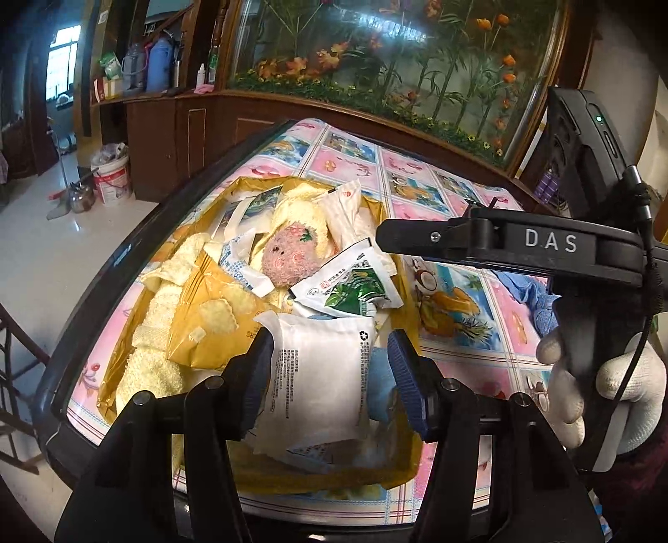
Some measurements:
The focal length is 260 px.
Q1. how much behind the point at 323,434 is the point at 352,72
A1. Close to 906 mm.

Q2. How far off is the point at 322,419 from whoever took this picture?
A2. The depth is 114 mm.

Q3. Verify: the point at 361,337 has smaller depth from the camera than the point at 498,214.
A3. No.

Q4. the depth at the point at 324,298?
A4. I'd say 178 mm.

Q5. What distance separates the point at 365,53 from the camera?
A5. Roughly 930 mm.

